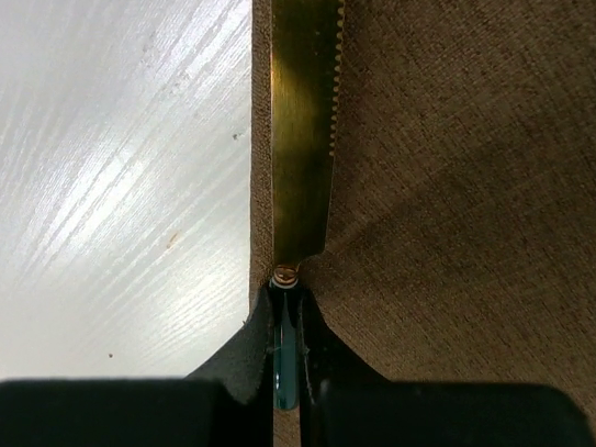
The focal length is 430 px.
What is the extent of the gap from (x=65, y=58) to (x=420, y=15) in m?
0.109

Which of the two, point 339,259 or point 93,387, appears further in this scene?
point 339,259

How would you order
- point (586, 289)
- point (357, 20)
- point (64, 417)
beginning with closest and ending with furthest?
point (64, 417) < point (357, 20) < point (586, 289)

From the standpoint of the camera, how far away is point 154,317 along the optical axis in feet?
0.656

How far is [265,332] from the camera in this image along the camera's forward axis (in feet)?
0.304

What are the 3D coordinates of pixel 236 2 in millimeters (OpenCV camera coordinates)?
(-16, -58, 110)

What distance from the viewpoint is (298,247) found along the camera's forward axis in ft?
0.440

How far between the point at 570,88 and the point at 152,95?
114mm

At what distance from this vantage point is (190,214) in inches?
6.16

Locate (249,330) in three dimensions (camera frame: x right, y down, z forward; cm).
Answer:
(-1.0, 2.3, 9.3)

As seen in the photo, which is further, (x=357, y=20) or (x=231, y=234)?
(x=231, y=234)

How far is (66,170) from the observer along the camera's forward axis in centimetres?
16.2

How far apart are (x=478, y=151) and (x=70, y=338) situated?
226 mm

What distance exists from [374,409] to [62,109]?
153 mm

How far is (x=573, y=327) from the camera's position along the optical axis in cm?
13.6

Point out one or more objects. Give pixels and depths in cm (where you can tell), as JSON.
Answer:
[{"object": "green handle", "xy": [288, 364]}, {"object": "yellow blade", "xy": [305, 116], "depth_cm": 11.0}]

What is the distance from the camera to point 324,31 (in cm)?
9.9

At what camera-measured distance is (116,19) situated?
0.122 m
